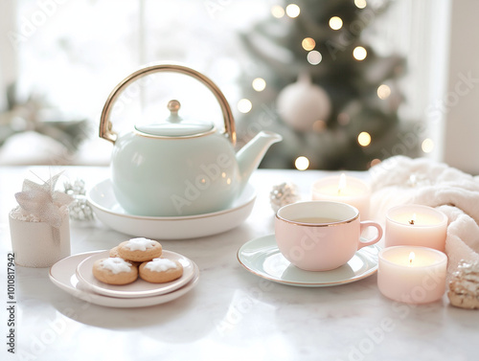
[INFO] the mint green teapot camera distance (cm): 115
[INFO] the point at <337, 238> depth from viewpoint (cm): 103
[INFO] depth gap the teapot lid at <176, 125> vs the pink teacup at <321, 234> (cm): 15
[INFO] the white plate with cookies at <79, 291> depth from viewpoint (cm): 99
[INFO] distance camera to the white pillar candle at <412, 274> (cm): 99
